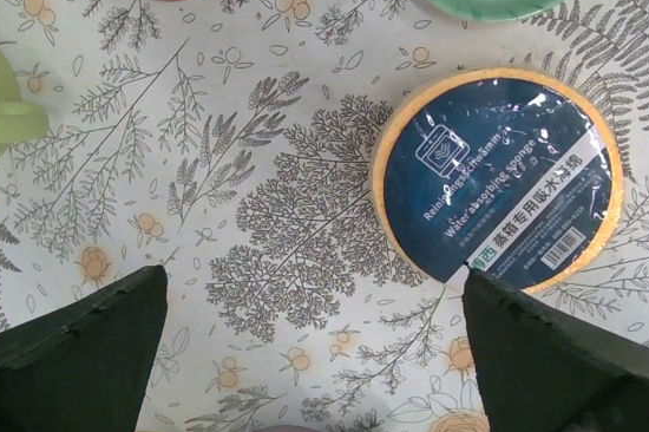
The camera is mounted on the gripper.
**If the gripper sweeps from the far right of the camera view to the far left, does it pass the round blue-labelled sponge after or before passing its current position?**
before

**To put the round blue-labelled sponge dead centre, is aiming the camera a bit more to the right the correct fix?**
yes

